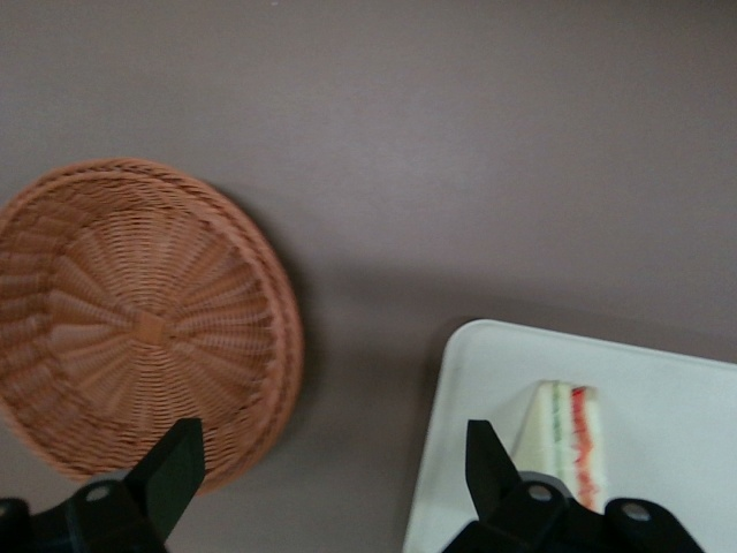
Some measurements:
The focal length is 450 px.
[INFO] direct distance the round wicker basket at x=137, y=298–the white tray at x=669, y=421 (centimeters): 49.0
